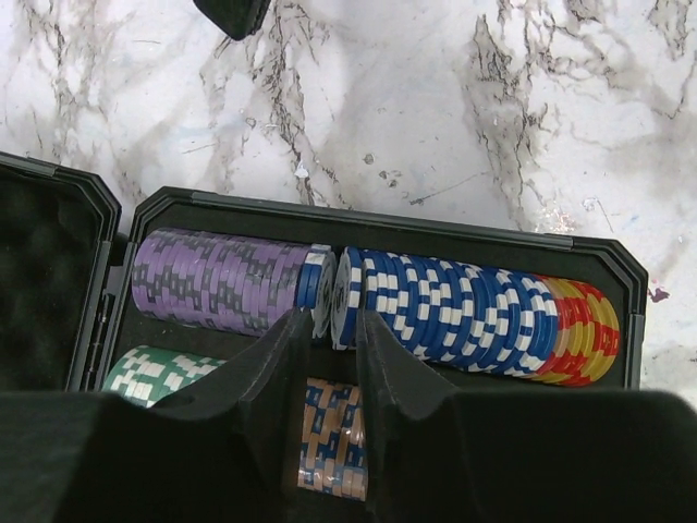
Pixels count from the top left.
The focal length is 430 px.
**Given point column 443, row 125 and point column 341, row 469, return the one closer to the camera.**
Point column 341, row 469.

